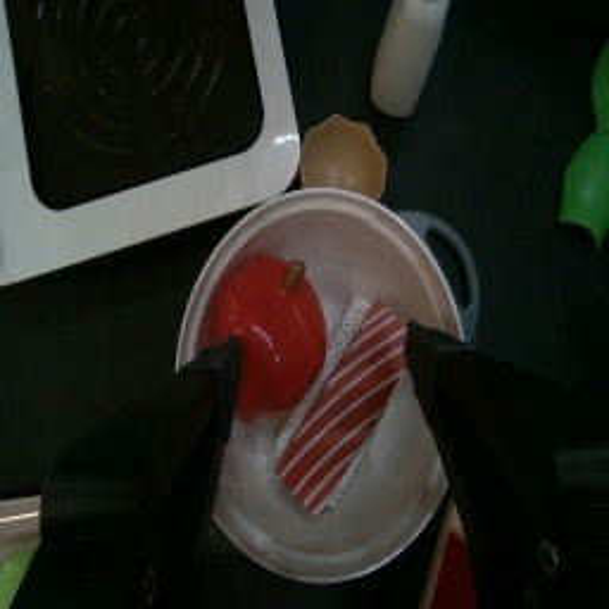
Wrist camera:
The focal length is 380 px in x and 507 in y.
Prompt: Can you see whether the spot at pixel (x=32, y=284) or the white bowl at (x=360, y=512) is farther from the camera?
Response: The spot at pixel (x=32, y=284) is farther.

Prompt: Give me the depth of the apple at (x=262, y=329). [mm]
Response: That's 151 millimetres.

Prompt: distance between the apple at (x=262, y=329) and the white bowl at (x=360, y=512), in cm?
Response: Roughly 7.6 centimetres in a straight line.

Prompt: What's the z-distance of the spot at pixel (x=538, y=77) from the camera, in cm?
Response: About 22.0 centimetres from the camera.

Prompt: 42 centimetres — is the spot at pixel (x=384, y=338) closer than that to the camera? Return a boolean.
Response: True

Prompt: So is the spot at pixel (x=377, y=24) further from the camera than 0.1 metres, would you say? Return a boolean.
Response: True

